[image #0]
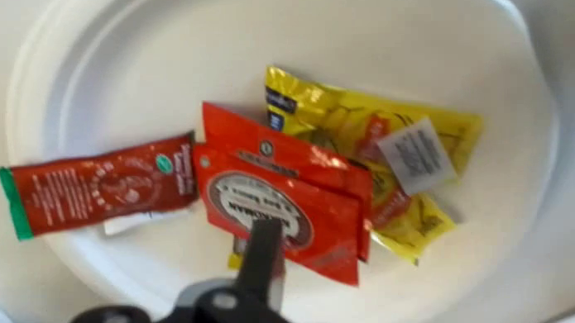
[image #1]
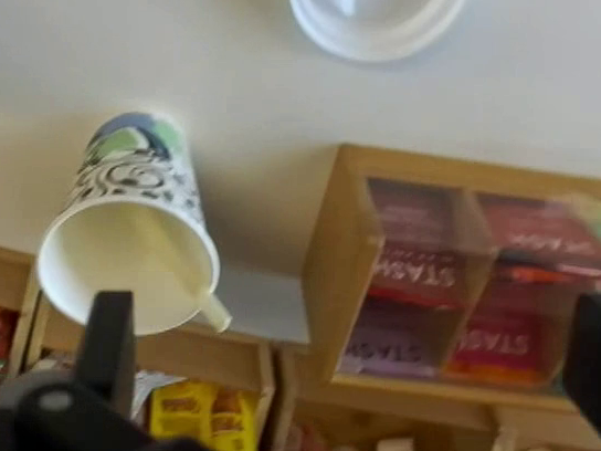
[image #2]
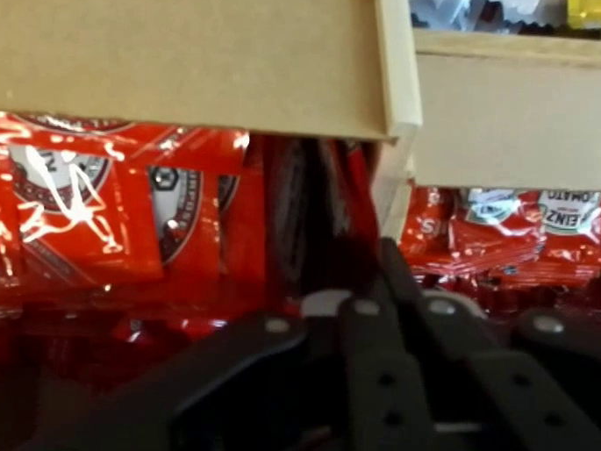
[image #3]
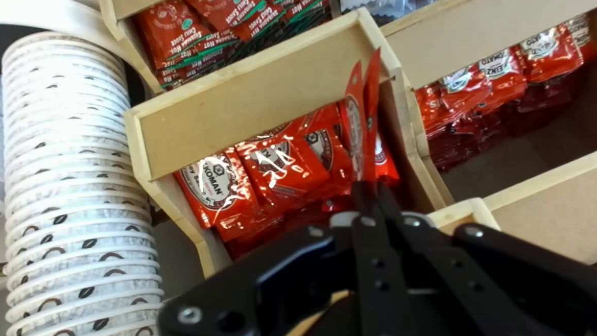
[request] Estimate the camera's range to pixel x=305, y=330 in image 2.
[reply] Approximately 12.4 cm
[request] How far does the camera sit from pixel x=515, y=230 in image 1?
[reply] Approximately 46.4 cm
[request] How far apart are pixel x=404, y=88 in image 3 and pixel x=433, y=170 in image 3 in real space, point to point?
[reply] Approximately 7.8 cm
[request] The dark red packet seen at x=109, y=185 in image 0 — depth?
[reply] Approximately 26.3 cm
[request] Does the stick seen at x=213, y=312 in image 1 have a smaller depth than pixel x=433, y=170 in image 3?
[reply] No
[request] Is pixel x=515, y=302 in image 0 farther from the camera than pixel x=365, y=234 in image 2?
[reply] Yes
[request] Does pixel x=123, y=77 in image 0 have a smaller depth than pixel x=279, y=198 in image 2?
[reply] No
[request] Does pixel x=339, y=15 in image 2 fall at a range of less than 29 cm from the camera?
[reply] Yes
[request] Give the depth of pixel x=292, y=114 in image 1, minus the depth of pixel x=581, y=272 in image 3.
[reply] 37.2 cm
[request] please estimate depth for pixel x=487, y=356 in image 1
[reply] Approximately 49.9 cm
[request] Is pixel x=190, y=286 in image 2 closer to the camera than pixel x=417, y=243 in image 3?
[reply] No
